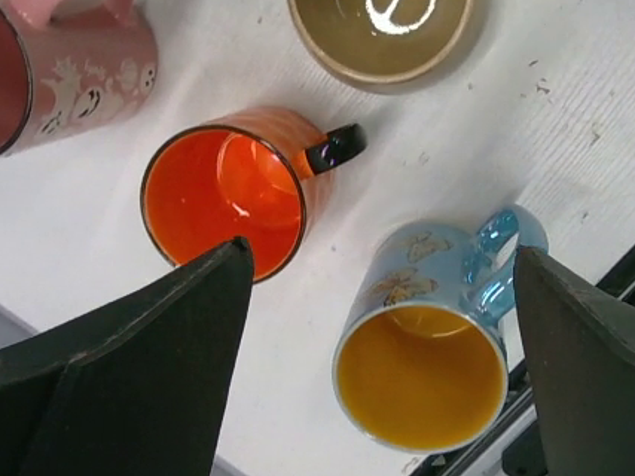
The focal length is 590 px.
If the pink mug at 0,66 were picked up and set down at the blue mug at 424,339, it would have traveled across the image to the right.
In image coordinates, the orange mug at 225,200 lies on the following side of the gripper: left.
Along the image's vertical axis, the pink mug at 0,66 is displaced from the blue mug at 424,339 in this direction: up.
